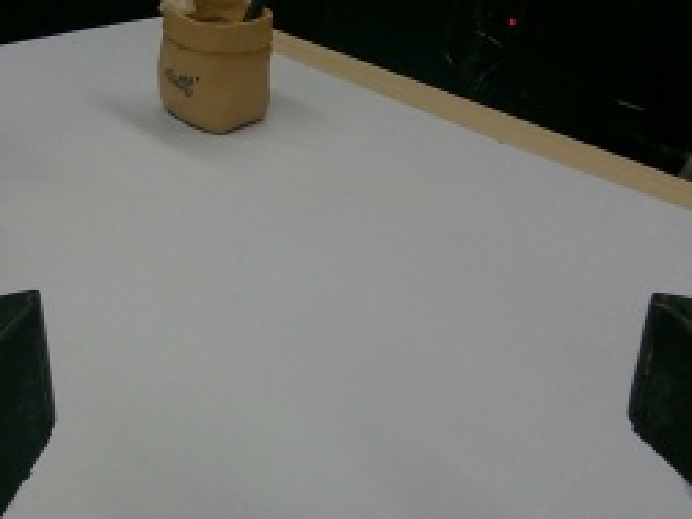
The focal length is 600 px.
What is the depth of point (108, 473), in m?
0.209
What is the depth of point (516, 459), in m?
0.221
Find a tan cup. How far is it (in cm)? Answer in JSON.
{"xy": [219, 48], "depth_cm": 38.7}
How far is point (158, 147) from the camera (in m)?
0.404
